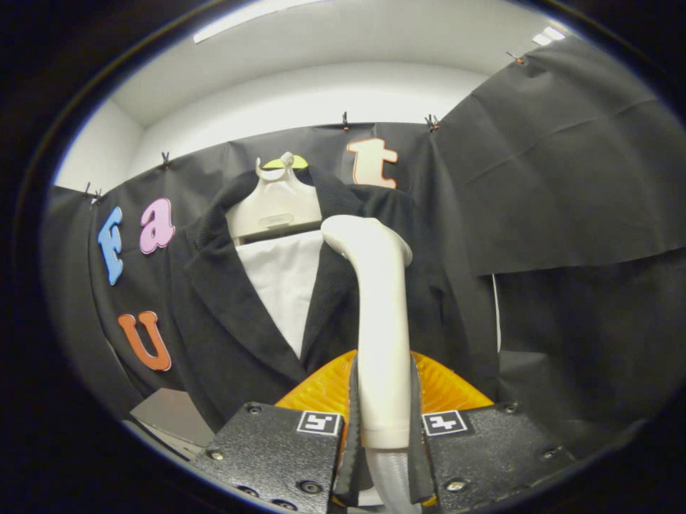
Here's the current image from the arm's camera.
Along the viewing direction, how far away is the surface at (444,128), in millimeters?
755 millimeters, roughly.
Which is farther out, the surface at (461,164) or the surface at (349,313)?
The farther one is the surface at (461,164).
What depth does the camera see the surface at (371,174) at, in millimeters?
Estimated at 822 millimeters.
Compare the surface at (336,409) with the surface at (321,160): which one is closer to the camera?
The surface at (336,409) is nearer.
